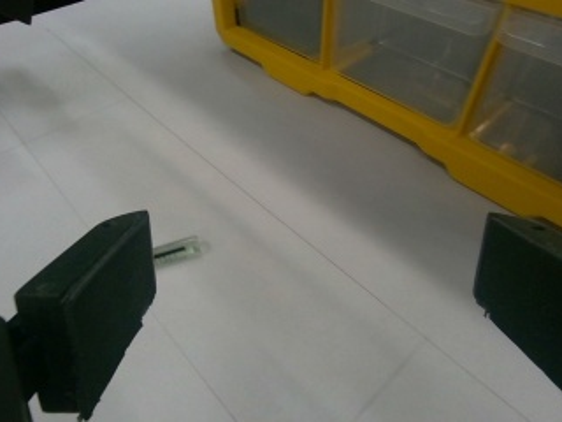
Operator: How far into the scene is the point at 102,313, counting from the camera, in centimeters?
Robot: 7.0 cm
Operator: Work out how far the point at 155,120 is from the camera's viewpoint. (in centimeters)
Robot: 31.4 cm
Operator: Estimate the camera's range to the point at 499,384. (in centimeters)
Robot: 17.6 cm
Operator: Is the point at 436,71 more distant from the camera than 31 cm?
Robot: nope
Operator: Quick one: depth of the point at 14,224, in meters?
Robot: 0.243 m
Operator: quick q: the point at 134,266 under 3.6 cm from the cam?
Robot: nope
